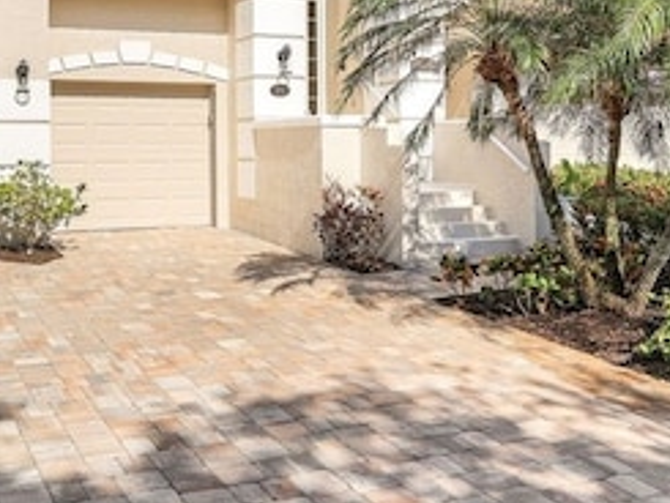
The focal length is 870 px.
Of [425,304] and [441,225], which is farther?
[441,225]

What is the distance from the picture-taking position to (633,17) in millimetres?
6886

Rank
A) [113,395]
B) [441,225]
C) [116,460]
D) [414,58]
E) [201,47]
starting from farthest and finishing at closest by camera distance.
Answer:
[201,47] > [441,225] > [414,58] > [113,395] > [116,460]

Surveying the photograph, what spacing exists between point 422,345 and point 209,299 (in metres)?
2.70

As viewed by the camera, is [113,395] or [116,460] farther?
[113,395]

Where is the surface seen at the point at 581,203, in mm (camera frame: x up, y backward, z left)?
(686, -12130, -3286)

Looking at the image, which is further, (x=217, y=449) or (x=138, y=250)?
(x=138, y=250)

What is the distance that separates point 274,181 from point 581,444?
813 centimetres

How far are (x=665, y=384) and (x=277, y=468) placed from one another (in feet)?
11.5

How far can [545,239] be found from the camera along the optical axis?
39.5 ft

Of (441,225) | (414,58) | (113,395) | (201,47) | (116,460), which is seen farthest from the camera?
(201,47)

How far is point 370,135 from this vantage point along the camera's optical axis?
487 inches

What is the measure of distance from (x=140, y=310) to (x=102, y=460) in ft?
12.8

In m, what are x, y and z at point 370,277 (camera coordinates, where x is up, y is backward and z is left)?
(-0.30, -11.22, -0.42)

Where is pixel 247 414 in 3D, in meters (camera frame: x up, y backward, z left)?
(-1.11, -6.20, 0.63)

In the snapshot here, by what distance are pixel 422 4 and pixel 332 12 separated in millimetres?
7430

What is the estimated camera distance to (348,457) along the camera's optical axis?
5516 mm

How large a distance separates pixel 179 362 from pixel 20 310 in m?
2.52

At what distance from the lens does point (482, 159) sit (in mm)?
13041

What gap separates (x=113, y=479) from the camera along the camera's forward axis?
5.05 metres

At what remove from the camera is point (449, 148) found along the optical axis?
13698mm

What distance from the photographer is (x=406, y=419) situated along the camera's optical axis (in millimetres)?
6218

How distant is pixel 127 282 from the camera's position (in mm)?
10398
